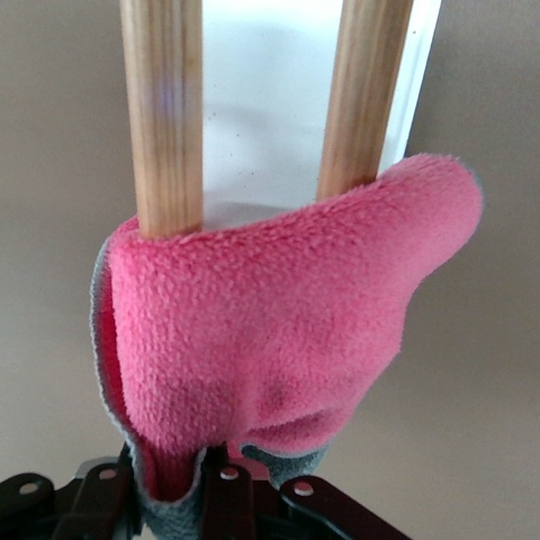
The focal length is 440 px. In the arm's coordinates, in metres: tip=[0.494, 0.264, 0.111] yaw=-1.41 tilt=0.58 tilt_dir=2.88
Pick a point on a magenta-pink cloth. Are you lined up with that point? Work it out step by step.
Magenta-pink cloth: pixel (251, 334)
Where the gripper would land: (239, 268)
Error right in the image ≈ 0.027 m
Error up in the image ≈ 0.074 m (measured parallel to the ground, though from here the point appears below the landing spot)
Image right, in the arm's axes = (cos(yaw), sin(yaw)) = (cos(-1.41), sin(-1.41)) = (0.160, -0.987)
Image up, in the arm's axes = (-sin(yaw), cos(yaw)) = (0.987, 0.160)
Move = error right · image right + error up · image up = 0.027 · (0.160, -0.987) + 0.074 · (0.987, 0.160) = (0.077, -0.015) m
Goal = tip + move = (0.494, 0.264) + (0.077, -0.015) = (0.571, 0.249) m
Length of the move = √(0.077² + (-0.015)²) = 0.078 m
Lined up (within 0.02 m)? 0.078 ≥ 0.02, so no
